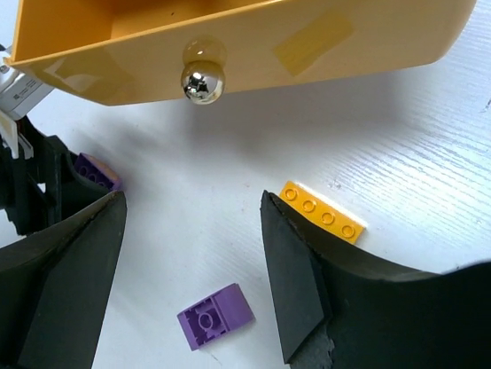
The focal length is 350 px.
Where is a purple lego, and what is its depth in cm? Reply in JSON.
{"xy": [223, 311], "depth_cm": 27.5}
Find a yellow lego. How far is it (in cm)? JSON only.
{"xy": [323, 214], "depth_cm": 24.9}
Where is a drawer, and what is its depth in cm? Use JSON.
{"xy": [123, 23], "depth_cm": 26.2}
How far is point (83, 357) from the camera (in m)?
0.102
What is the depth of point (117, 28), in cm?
26.3
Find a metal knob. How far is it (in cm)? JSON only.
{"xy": [202, 76], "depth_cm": 17.1}
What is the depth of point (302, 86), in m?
0.293
